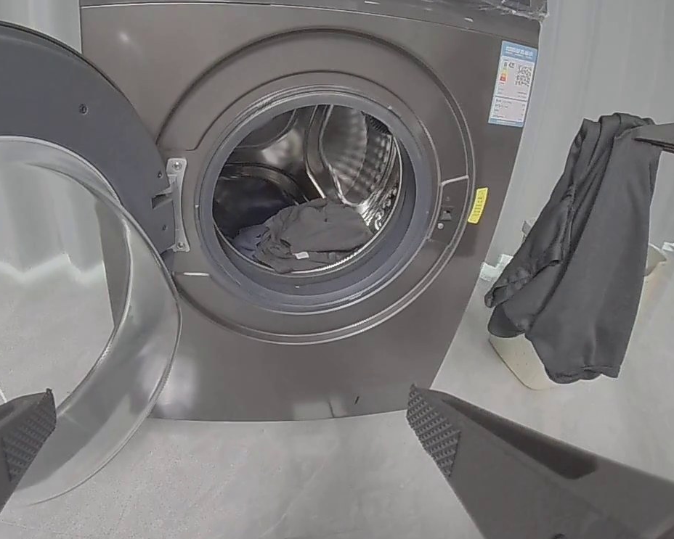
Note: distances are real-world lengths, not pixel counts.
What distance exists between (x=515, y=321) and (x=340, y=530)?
430 millimetres

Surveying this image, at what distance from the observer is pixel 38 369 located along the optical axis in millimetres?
278

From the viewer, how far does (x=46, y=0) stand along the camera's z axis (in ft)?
1.83

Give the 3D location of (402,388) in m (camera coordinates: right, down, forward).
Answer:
(0.134, 0.234, 0.759)

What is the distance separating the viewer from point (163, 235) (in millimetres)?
398

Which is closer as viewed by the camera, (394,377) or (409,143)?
(409,143)

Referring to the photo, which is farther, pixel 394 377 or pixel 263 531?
pixel 394 377

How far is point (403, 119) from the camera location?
460mm

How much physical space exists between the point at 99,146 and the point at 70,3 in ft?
2.40

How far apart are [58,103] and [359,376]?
631mm

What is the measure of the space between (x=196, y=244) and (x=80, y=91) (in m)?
0.28

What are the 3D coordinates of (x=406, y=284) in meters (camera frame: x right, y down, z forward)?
(0.108, 0.025, 0.609)

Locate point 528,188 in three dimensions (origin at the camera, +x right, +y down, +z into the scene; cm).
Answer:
(72.0, -27.4, 136.6)

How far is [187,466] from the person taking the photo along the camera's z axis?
610mm

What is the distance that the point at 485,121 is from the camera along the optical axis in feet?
1.60

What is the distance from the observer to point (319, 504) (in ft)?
2.03

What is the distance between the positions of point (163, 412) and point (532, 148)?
134.7 centimetres

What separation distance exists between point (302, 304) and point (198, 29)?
40.4cm

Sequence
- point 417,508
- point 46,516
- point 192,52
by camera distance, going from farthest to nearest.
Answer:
point 417,508 → point 46,516 → point 192,52

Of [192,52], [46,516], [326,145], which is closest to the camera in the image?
[192,52]

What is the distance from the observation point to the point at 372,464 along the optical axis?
70.5cm

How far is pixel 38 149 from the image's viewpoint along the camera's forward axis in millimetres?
209

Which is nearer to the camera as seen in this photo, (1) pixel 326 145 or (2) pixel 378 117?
(2) pixel 378 117
